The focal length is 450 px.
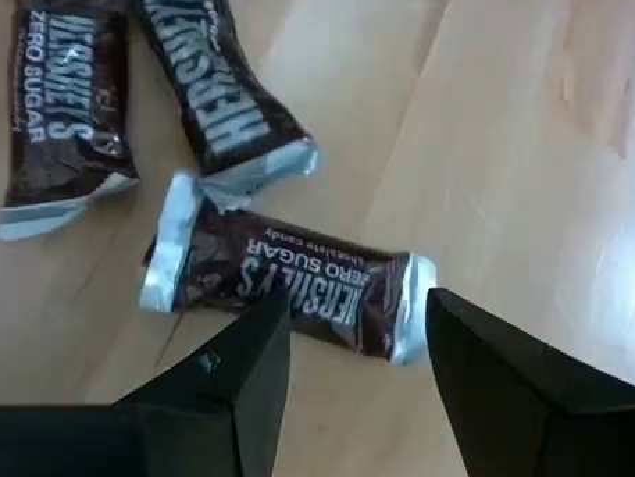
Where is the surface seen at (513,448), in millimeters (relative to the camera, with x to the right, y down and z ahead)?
(30, 32, 69)

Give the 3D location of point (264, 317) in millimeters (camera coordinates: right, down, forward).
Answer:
(-10, 15, 88)

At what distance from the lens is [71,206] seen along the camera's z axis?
0.335ft

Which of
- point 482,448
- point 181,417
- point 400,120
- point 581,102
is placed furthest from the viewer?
point 581,102

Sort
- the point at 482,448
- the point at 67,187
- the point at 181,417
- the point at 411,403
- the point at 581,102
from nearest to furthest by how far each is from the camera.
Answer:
1. the point at 181,417
2. the point at 482,448
3. the point at 67,187
4. the point at 411,403
5. the point at 581,102

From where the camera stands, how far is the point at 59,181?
0.100 meters

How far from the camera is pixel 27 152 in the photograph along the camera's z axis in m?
0.100

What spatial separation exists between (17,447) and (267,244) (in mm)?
74

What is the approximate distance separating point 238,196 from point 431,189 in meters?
0.063

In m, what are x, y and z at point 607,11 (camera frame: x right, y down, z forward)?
(0.121, -0.095, 0.184)

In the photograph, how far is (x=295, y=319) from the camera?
108 mm

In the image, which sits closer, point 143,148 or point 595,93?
point 143,148

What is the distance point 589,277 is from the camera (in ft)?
0.490

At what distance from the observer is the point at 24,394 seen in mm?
98

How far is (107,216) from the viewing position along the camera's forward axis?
111mm

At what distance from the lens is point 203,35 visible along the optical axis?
0.114 m

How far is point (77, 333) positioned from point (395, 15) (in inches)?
5.29

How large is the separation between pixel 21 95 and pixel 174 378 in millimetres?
79

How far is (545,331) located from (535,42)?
0.352ft

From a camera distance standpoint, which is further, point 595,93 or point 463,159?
point 595,93

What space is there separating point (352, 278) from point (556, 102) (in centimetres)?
11.1

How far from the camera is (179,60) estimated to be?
0.358 ft

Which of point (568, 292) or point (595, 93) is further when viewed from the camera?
point (595, 93)
